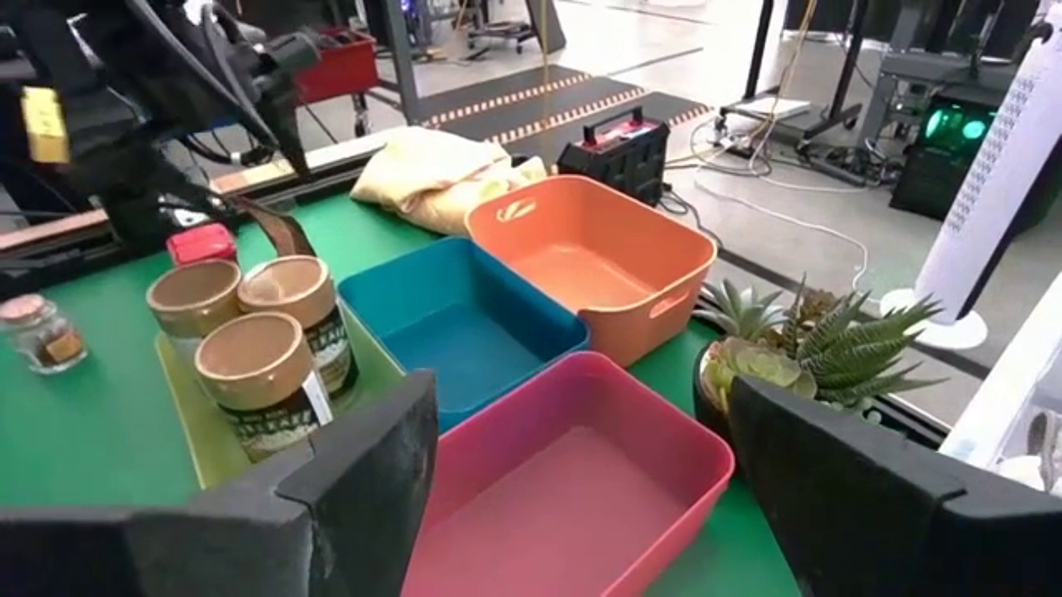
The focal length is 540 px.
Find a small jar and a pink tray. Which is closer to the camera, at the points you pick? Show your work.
Small jar: pixel (45, 337), depth ≈ 44.6 cm
Pink tray: pixel (584, 473), depth ≈ 36.3 cm
Comparison: 36.3 < 44.6
Closer: pink tray
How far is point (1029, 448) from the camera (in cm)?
24.6
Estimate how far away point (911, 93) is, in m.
2.756
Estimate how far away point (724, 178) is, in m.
2.839
